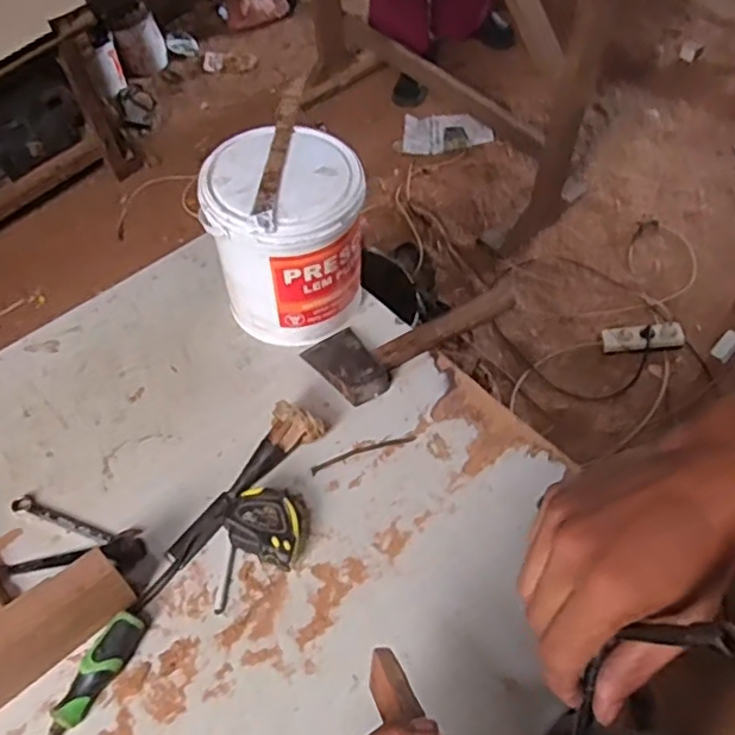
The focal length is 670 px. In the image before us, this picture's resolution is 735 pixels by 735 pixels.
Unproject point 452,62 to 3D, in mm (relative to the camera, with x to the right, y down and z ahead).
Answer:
(313, -1124, 2488)

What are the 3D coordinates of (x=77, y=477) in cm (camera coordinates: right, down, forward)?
(-32.1, 12.2, 74.9)

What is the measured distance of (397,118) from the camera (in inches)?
88.16

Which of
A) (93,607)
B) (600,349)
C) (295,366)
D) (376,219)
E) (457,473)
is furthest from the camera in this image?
(376,219)

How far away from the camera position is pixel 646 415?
160.2 centimetres

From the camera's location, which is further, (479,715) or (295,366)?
(295,366)

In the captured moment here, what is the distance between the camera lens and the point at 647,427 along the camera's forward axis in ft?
5.208

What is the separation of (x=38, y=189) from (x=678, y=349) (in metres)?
1.828

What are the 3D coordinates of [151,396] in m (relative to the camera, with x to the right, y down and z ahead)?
(-0.260, 0.035, 0.813)

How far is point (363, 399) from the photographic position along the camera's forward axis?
0.792 meters

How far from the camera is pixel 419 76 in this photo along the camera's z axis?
2.123 metres

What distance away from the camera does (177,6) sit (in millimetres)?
2470

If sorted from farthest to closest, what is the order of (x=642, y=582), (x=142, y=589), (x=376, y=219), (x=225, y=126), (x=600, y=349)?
(x=225, y=126), (x=376, y=219), (x=600, y=349), (x=142, y=589), (x=642, y=582)

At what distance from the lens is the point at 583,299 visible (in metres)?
1.796

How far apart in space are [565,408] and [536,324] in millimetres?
267

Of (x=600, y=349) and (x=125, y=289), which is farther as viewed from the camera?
(x=600, y=349)

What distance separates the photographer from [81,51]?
1.722m

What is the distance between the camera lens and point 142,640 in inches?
25.57

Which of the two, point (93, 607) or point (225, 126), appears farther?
point (225, 126)

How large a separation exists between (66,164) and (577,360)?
1562 millimetres

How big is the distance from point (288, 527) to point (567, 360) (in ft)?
3.945

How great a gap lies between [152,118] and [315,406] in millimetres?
1794

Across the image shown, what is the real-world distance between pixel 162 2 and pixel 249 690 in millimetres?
2466
